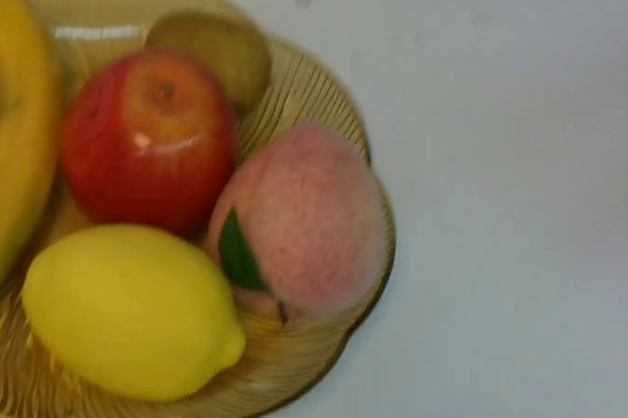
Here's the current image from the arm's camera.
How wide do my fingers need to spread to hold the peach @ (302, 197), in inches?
2.3
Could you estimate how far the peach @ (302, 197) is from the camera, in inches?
12.3
